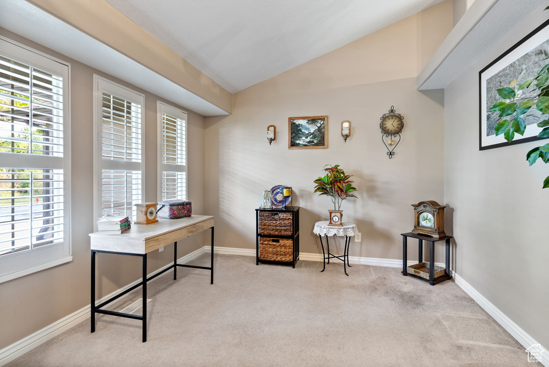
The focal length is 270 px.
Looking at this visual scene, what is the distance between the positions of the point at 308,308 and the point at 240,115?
118 inches

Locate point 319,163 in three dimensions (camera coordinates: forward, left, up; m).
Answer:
(3.98, -0.67, 0.29)

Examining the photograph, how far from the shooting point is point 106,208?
2623 millimetres

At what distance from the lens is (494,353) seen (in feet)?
6.40

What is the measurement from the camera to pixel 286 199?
3.97m

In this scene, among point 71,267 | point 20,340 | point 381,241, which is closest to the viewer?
point 20,340

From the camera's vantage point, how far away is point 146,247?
2080 mm

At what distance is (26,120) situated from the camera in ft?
6.43

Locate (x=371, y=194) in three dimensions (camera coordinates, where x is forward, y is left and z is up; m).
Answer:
(3.82, -1.38, -0.16)

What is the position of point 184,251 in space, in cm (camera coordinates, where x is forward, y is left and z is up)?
(391, 132, -100)

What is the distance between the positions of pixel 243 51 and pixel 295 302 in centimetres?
290

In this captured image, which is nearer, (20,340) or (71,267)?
(20,340)

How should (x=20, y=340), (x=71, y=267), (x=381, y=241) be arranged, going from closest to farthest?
(x=20, y=340)
(x=71, y=267)
(x=381, y=241)

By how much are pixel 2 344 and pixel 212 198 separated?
2.88 m

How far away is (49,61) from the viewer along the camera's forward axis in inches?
82.9

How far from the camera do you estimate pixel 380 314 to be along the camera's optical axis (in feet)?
8.18

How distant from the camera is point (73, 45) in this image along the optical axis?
2.06 metres

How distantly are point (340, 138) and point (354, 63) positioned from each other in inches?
43.1

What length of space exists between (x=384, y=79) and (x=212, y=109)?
2.51m

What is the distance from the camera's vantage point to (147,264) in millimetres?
3191

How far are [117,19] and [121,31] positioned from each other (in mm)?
82
